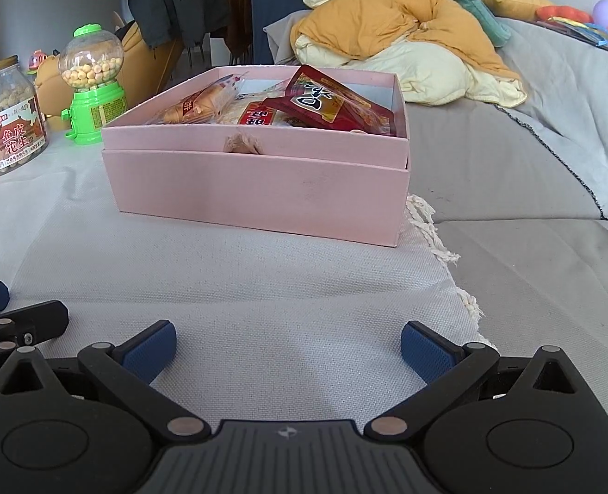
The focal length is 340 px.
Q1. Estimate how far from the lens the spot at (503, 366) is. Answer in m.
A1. 0.079 m

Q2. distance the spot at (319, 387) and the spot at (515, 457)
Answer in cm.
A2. 9.6 cm

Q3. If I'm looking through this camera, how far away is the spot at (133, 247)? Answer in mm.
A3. 194 mm

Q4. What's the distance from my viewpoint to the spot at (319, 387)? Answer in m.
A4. 0.132 m

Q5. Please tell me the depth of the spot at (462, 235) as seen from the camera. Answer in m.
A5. 0.351 m

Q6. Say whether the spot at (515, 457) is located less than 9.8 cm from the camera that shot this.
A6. Yep

